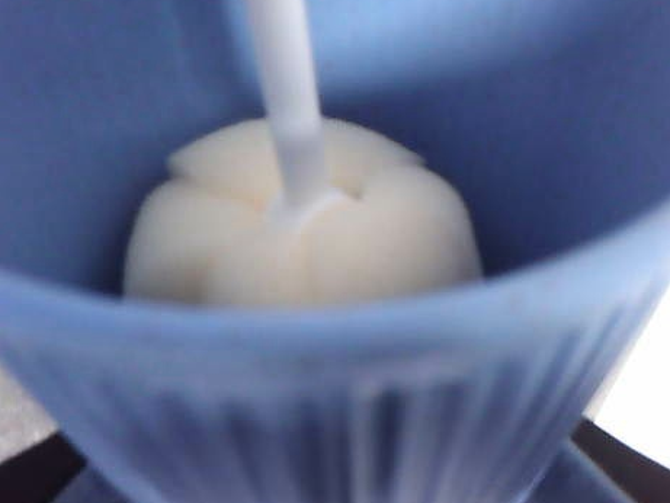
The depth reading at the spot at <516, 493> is 3.2 inches.
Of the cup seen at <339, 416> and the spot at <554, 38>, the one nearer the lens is the cup seen at <339, 416>.
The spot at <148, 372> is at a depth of 2.0 inches.
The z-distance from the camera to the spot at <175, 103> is 4.2 inches.
